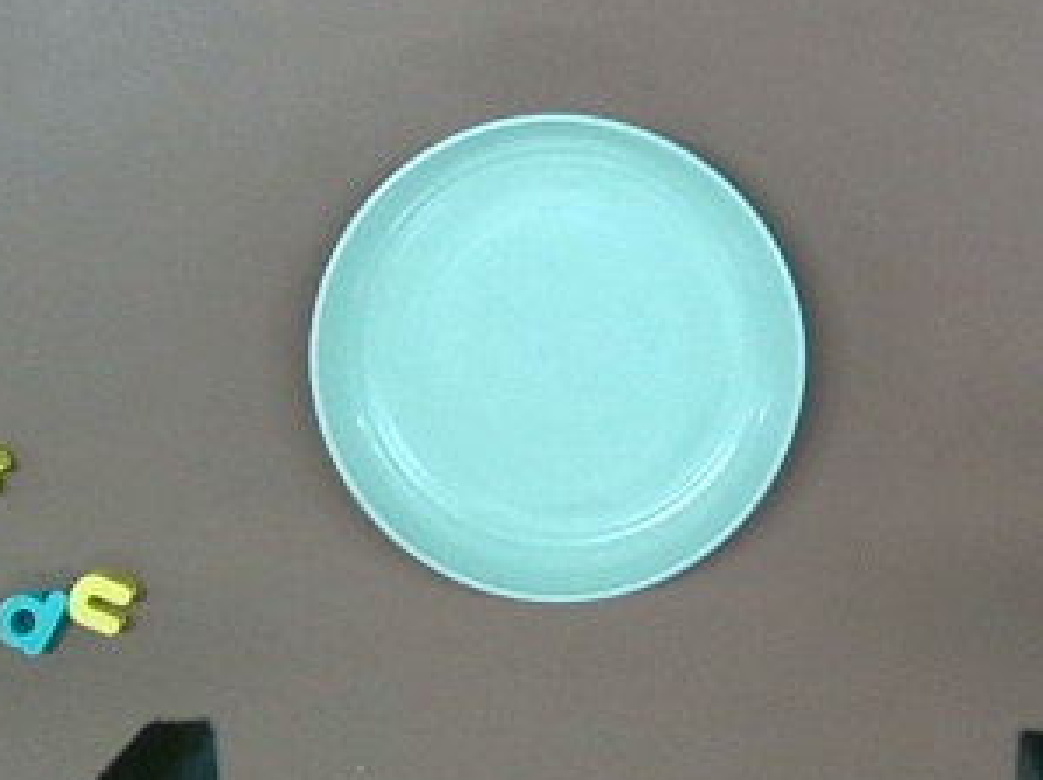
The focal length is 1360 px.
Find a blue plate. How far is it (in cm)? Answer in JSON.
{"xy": [558, 323], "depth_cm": 56.3}
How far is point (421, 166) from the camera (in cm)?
53.8
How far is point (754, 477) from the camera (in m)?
0.56
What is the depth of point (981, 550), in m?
0.58
